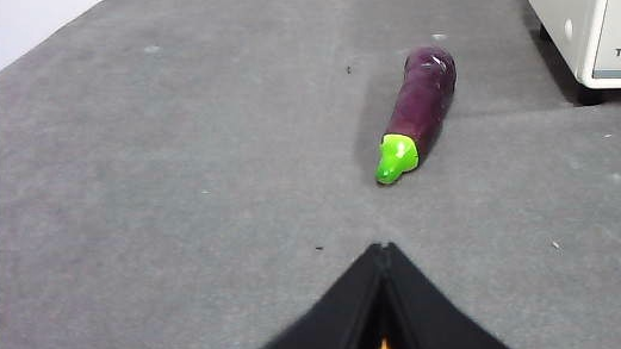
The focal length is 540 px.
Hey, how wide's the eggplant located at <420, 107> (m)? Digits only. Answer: 0.039
